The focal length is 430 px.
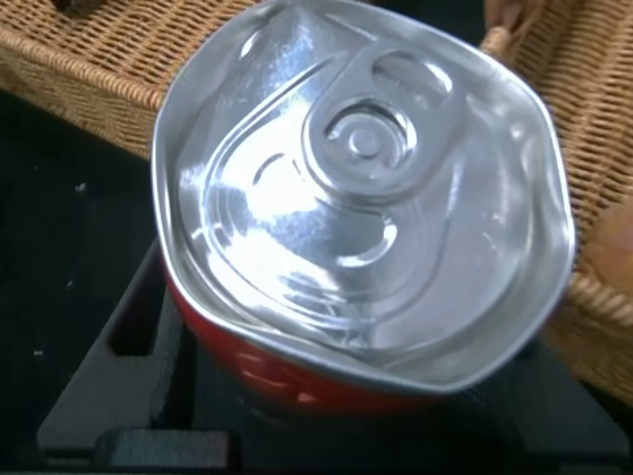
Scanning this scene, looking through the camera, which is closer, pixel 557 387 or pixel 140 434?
pixel 140 434

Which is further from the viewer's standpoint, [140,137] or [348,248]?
[140,137]

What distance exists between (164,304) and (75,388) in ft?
0.08

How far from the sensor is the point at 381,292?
0.08 meters

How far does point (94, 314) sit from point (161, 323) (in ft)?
0.45

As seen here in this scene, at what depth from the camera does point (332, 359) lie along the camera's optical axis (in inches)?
2.91

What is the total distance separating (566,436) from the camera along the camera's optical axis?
0.08 m

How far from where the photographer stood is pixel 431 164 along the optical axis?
0.09 meters

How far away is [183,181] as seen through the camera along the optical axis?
3.37 inches

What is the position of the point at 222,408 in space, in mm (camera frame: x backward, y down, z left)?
(-181, 74, 41)

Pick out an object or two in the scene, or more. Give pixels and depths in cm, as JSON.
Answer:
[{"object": "red soda can", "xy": [361, 198], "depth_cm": 8.4}]

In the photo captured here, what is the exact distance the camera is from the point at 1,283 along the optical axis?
0.21 metres

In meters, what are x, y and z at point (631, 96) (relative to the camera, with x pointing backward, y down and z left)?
(-0.227, -0.069, -0.154)

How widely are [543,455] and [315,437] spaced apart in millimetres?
116

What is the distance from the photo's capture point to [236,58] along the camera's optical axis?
9.6cm

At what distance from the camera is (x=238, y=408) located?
181 mm

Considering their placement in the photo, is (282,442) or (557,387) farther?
(282,442)

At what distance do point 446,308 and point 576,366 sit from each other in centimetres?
12.4
